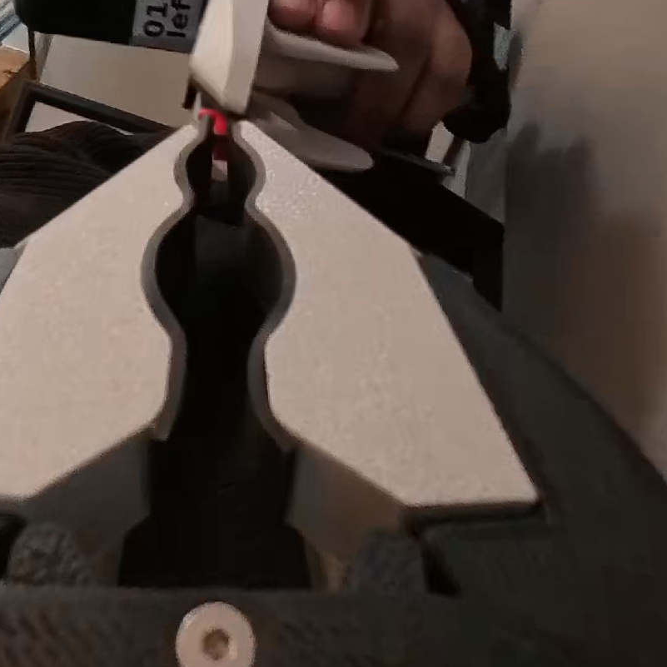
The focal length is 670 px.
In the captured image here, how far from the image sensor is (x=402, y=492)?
0.071m

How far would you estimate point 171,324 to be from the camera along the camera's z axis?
84 mm

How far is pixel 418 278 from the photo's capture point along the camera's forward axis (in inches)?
3.70

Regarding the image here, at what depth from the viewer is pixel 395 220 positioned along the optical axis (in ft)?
1.202

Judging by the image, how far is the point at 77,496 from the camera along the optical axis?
67 millimetres

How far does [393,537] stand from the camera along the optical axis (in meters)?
0.067

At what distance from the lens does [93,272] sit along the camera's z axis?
0.285ft

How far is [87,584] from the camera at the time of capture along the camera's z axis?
6.2cm
